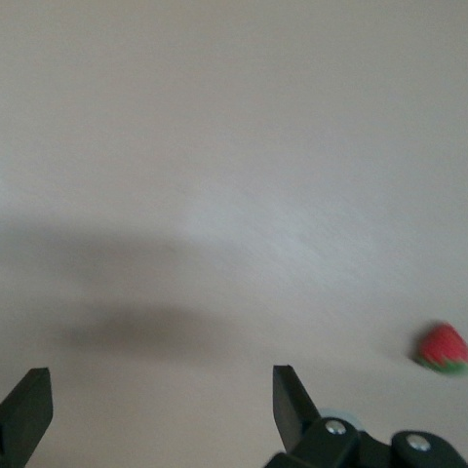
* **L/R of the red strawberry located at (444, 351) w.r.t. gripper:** right
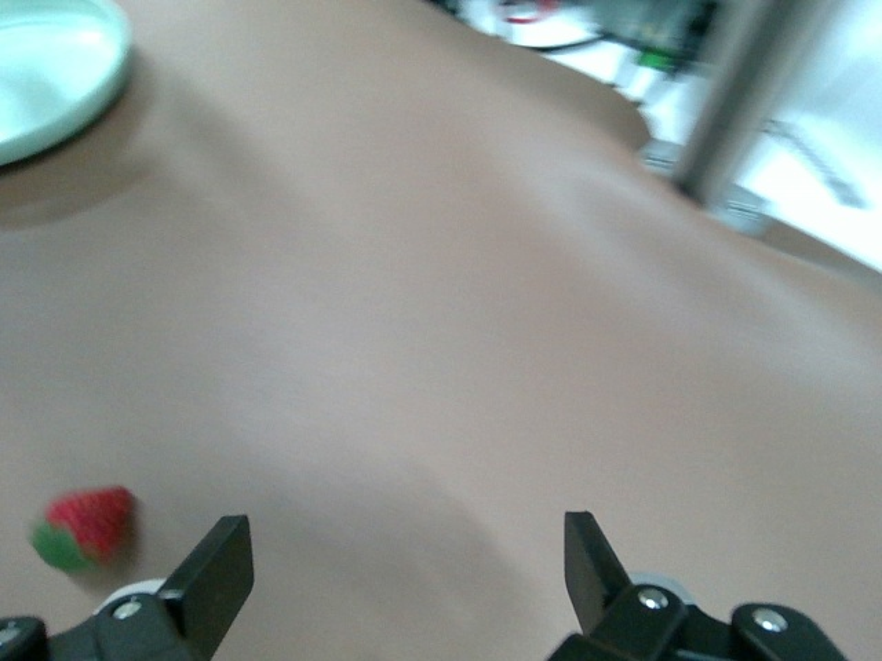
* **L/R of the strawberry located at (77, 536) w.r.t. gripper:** left
